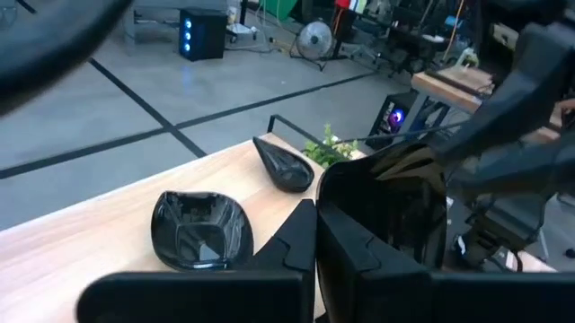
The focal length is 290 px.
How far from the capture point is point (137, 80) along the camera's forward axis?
2571 millimetres

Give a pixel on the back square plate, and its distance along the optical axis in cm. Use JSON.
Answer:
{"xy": [199, 228], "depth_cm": 25.8}

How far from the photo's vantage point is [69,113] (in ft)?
6.512

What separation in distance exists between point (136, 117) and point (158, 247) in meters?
2.180

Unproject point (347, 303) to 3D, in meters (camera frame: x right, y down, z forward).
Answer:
(0.014, 0.033, 0.068)

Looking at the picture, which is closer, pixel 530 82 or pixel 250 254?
pixel 530 82

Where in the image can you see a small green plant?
(326,157)

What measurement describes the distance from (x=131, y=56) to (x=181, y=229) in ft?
10.754

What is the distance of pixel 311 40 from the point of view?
3.821 m

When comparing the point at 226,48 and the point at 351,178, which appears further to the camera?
the point at 226,48

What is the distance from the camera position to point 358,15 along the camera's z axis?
3.825m

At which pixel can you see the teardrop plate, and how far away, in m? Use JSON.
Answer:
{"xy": [283, 165], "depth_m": 0.363}

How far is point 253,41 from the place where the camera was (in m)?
4.102

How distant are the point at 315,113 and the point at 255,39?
1.979m

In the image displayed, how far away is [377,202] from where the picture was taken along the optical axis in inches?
5.10

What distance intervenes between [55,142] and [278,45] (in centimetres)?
313.1

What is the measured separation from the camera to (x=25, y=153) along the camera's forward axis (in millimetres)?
1609

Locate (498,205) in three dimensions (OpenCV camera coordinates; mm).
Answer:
(325, 65, 449)

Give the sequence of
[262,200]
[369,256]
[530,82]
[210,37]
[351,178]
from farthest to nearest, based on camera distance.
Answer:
[210,37] > [262,200] > [530,82] > [351,178] > [369,256]

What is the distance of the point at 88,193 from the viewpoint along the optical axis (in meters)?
1.498
